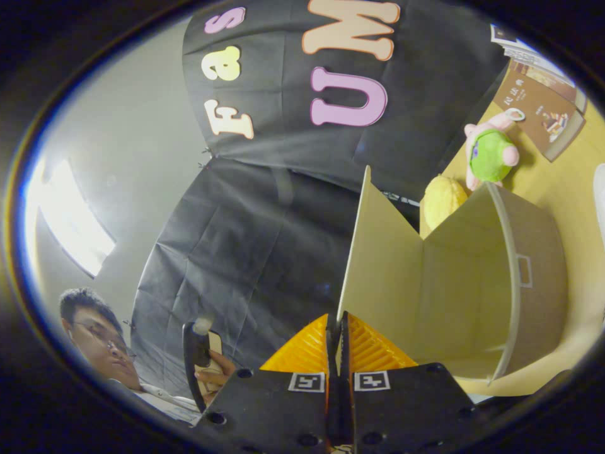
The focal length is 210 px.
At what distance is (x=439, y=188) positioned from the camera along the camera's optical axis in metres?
0.479

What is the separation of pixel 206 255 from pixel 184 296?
286 millimetres

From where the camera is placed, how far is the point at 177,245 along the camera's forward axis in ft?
3.491

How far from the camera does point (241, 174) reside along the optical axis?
1263mm

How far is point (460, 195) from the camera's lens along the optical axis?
0.410 m

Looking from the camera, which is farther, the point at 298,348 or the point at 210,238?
the point at 210,238

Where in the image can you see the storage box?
(498, 284)

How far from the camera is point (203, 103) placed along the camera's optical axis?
3.078ft

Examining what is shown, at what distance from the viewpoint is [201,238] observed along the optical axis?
106.3cm

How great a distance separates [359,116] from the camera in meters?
0.717

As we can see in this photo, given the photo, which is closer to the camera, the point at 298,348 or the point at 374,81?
the point at 298,348

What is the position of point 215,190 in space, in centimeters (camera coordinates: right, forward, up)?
(-56.7, 122.8, 26.9)

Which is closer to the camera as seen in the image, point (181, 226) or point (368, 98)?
point (368, 98)

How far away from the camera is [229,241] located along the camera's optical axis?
1027 millimetres

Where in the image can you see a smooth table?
(567, 190)

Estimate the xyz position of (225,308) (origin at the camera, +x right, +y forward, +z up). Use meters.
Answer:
(-0.378, 0.855, -0.421)

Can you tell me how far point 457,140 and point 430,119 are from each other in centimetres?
14.9

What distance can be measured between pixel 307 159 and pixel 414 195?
0.614 m

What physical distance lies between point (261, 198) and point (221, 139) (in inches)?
23.43
